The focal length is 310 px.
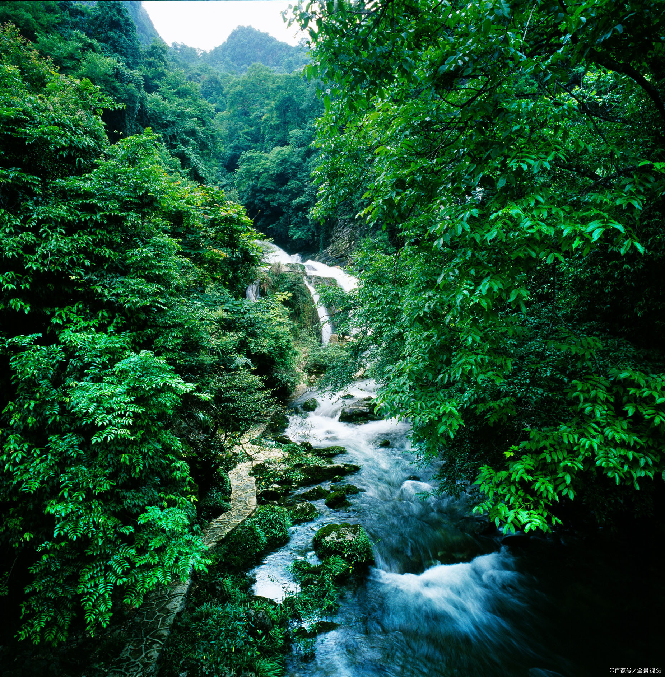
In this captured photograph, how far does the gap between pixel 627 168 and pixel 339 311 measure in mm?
6068

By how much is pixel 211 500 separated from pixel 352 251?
765 inches

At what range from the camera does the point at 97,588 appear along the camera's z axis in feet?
9.80

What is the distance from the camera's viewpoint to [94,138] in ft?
16.6

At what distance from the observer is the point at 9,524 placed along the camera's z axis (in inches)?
119

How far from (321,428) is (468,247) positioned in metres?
10.2

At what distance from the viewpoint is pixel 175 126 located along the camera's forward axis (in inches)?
847

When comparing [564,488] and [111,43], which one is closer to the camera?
[564,488]

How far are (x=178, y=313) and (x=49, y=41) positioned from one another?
20.1 metres

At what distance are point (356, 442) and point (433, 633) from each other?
6.14 metres

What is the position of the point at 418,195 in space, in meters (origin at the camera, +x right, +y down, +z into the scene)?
(0.85, -1.40, 3.05)

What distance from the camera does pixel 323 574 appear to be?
4.97 meters

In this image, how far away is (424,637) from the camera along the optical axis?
4477mm

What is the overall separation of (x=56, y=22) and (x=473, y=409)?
2764cm

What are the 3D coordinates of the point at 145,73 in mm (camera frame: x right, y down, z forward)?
(-13377, -19016, 22297)

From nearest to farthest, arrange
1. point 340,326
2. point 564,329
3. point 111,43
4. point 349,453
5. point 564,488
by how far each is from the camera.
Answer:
point 564,488 < point 564,329 < point 340,326 < point 349,453 < point 111,43

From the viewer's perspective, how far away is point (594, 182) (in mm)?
2691

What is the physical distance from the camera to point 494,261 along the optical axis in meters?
2.59

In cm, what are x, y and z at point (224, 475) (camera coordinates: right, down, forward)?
(-241, 304, 691)

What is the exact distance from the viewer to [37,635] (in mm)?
2918

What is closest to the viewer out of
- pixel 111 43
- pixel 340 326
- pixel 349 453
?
pixel 340 326

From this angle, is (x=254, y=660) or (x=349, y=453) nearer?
(x=254, y=660)

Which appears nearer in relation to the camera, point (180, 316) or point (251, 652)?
point (251, 652)
